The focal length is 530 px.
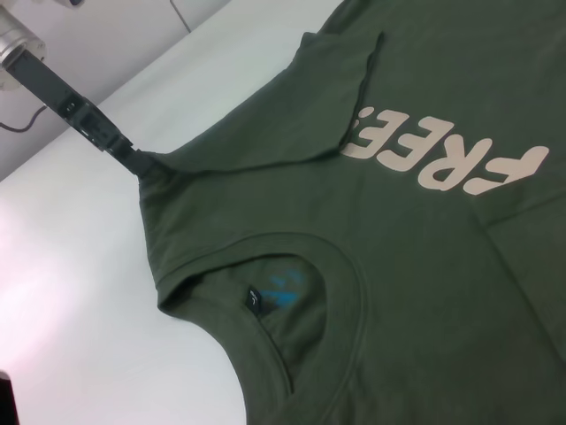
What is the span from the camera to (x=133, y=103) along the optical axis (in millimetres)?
745

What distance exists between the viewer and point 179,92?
0.687 metres

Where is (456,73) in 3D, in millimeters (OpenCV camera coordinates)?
(131, -109, 418)

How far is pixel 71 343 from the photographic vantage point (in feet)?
1.368

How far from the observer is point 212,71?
0.686 metres

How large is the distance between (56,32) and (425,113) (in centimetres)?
61.2

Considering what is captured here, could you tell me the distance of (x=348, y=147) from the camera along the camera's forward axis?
0.420 m

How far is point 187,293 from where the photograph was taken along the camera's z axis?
0.383m

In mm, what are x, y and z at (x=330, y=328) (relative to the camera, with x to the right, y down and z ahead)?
(23, 63, 299)

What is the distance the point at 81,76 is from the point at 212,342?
621mm

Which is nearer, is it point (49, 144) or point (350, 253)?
point (350, 253)

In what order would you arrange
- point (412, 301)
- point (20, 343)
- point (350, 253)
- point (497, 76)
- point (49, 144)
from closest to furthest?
point (412, 301) < point (350, 253) < point (497, 76) < point (20, 343) < point (49, 144)

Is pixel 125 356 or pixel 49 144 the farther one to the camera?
pixel 49 144

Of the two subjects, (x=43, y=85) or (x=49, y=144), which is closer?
(x=43, y=85)

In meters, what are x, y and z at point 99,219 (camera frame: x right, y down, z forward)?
(-0.190, 0.005, 0.544)

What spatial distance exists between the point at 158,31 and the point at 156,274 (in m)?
0.565

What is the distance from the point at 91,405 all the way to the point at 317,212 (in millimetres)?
198

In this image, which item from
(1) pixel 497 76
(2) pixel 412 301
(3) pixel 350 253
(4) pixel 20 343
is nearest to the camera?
(2) pixel 412 301

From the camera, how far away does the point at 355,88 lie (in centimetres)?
47.7

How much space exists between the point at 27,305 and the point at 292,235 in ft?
0.897

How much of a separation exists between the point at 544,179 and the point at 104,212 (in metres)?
0.413

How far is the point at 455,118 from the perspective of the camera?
380mm

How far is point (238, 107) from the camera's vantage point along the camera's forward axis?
55.5 cm
